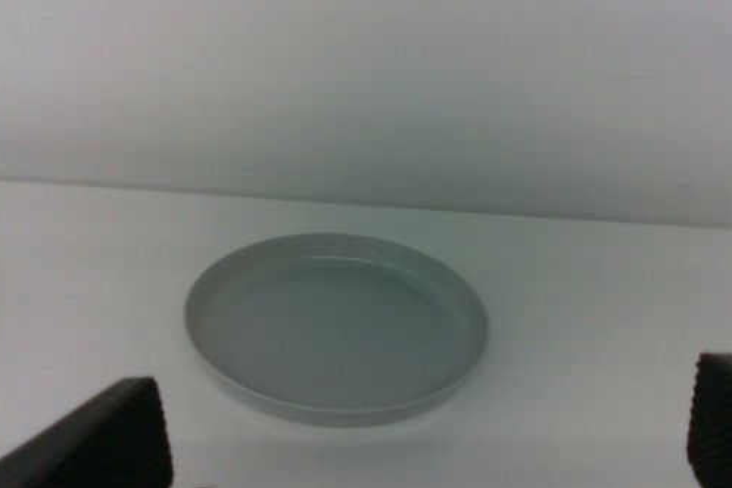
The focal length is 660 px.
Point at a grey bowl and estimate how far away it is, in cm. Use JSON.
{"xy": [339, 325], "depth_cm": 43.2}
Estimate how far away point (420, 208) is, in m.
0.649
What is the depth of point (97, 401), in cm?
10.6
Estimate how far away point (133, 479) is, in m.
0.106
